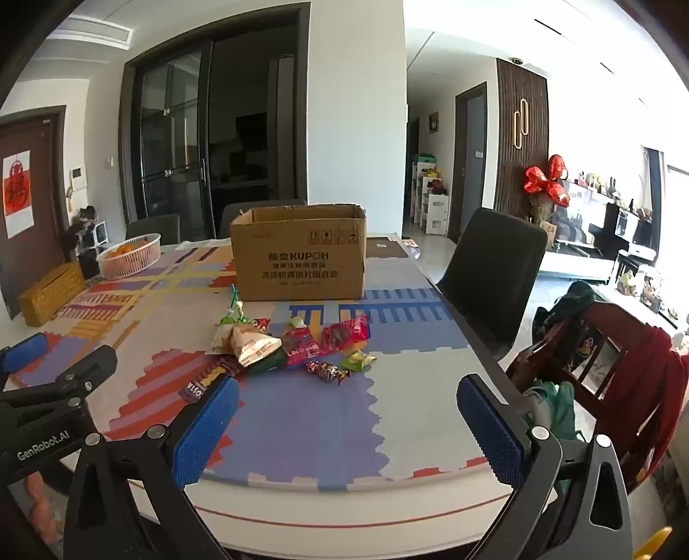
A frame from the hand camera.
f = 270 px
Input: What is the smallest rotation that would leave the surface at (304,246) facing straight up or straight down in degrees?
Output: About 88 degrees
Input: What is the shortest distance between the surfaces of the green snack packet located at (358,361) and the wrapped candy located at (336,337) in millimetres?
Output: About 16 mm
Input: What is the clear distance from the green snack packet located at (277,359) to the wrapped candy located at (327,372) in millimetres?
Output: About 27 mm
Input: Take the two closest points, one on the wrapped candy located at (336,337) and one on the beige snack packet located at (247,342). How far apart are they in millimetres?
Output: About 58 mm
